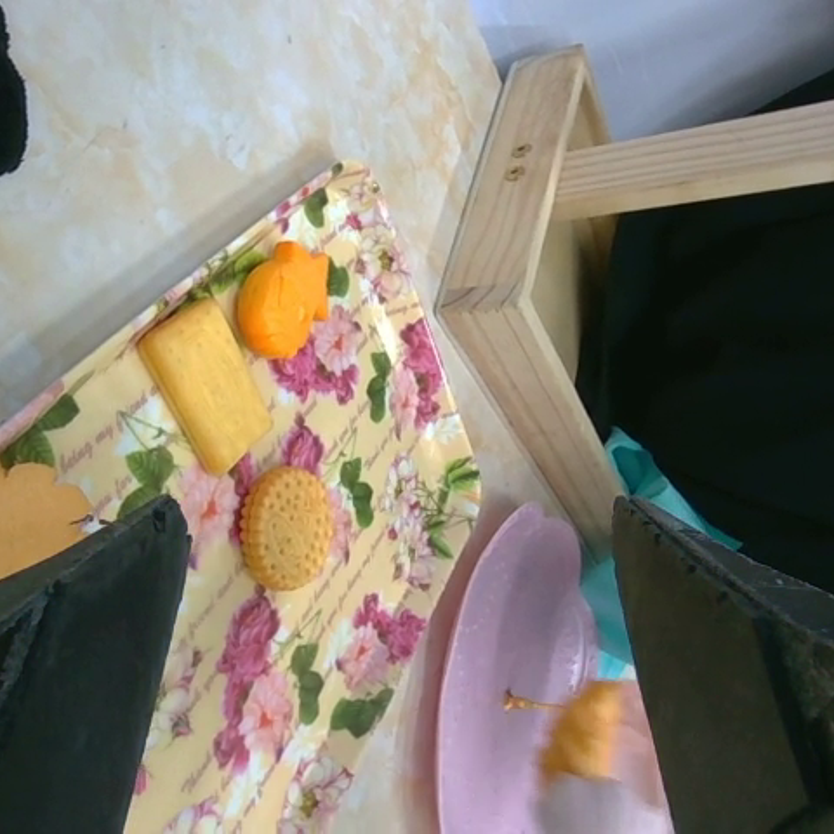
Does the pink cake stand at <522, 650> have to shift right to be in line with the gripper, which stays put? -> Nope
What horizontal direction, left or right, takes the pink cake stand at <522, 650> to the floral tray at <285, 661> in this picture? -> left
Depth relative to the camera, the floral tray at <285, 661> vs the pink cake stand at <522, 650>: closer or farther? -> closer
